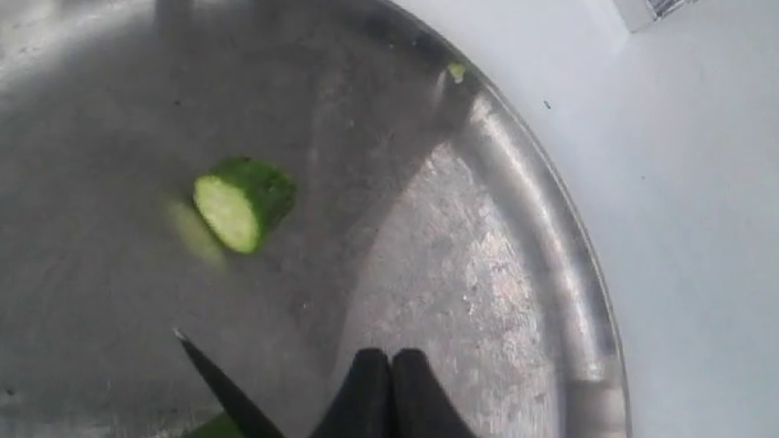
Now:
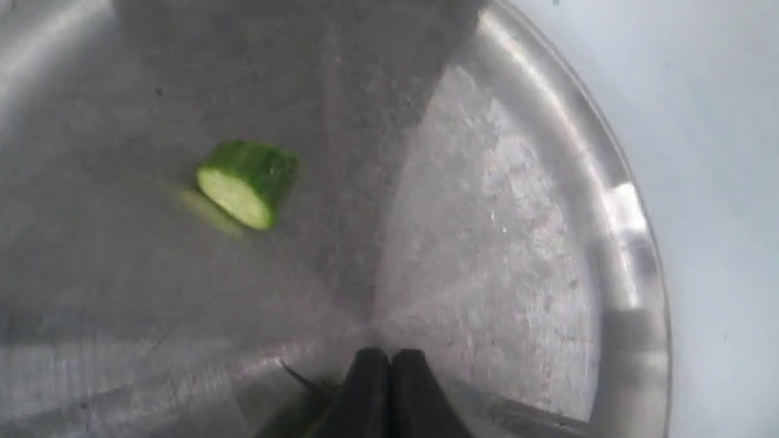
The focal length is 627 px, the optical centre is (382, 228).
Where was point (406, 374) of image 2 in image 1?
on the gripper
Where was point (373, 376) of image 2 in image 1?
on the gripper
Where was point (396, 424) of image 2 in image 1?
on the gripper
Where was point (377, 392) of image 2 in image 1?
on the gripper
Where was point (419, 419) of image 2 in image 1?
on the gripper
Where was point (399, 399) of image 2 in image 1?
on the gripper
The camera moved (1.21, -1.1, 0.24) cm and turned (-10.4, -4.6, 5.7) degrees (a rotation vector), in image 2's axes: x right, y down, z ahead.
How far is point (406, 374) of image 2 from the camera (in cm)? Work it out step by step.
Match in image 1: it moves with the camera, so can't triangulate
Estimated depth ≈ 10.3 cm
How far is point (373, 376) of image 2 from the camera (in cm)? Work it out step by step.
Match in image 1: it moves with the camera, so can't triangulate
Estimated depth ≈ 10.2 cm
